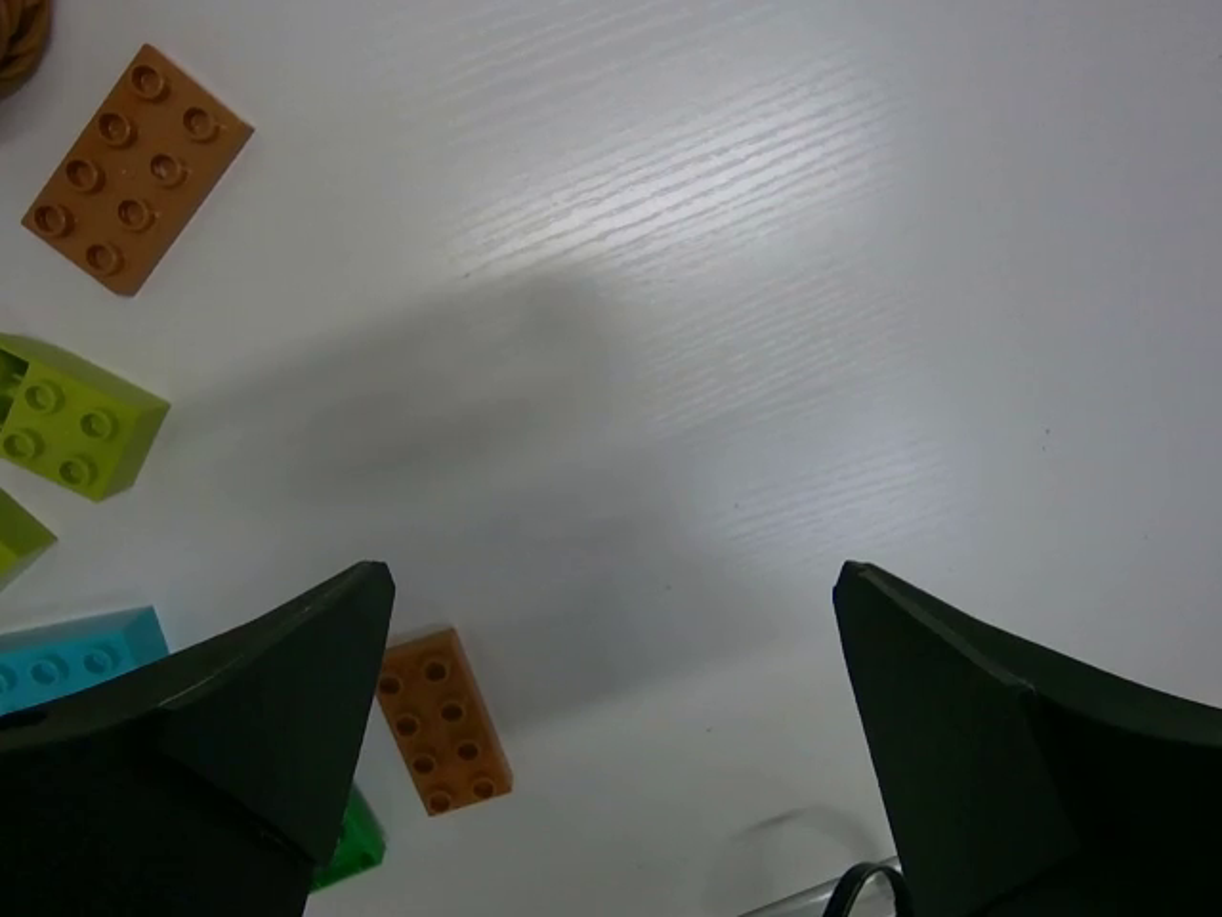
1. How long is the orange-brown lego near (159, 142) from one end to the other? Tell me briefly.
The longest measurement of the orange-brown lego near (159, 142) is around 6.2cm.
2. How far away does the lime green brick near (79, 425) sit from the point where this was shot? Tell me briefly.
The lime green brick near (79, 425) has a depth from the camera of 21.3cm.
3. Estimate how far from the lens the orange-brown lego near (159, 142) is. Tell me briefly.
The camera sees the orange-brown lego near (159, 142) at a depth of 21.0cm.
